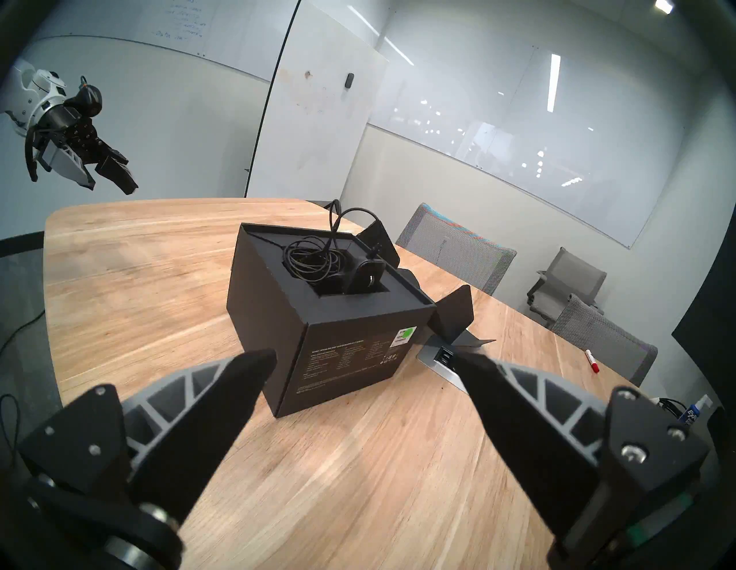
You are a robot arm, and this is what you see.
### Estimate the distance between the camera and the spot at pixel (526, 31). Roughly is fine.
2.0 m

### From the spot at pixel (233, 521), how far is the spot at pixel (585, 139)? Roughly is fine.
3.0 m

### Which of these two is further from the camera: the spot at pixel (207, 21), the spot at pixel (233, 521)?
the spot at pixel (207, 21)

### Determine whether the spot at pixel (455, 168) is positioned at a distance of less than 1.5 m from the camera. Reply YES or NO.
NO

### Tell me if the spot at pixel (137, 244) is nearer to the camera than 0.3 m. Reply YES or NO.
NO

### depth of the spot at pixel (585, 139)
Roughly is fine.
2.0 m

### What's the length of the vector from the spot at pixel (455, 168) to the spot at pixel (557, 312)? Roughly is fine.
1.5 m

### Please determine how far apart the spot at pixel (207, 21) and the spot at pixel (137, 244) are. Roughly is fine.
1.8 m

